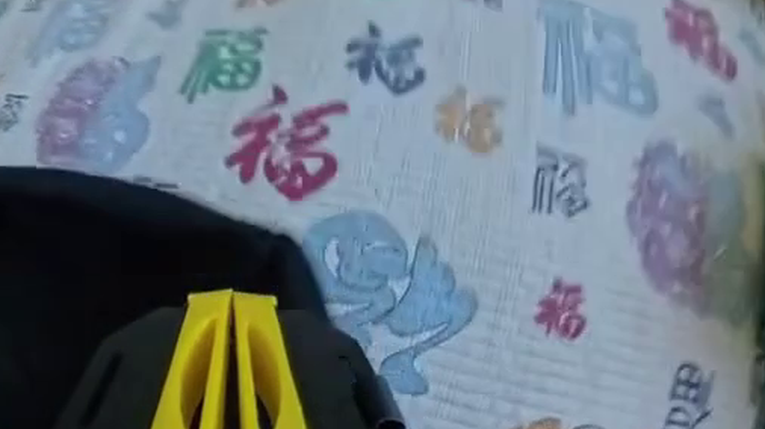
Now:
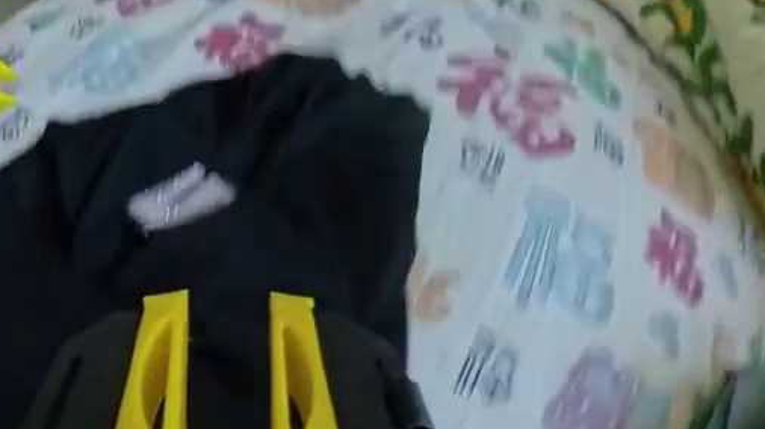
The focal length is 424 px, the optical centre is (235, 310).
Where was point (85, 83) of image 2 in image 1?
[62, 46]
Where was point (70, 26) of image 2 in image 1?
[25, 4]
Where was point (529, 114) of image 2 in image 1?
out of view
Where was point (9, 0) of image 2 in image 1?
out of view
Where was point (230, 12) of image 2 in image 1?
out of view
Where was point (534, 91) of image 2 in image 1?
out of view
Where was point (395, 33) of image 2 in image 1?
out of view
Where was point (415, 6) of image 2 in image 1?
out of view
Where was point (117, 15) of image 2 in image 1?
out of view
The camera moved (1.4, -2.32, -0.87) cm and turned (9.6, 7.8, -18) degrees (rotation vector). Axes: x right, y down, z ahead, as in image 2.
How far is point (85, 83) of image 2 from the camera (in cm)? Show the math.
Same point in image 1: (62, 46)
Lens distortion: too large to triangulate
Estimated depth ≈ 50.3 cm
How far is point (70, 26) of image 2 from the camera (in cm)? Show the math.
Same point in image 1: (25, 4)
Lens distortion: too large to triangulate
Estimated depth ≈ 58.0 cm
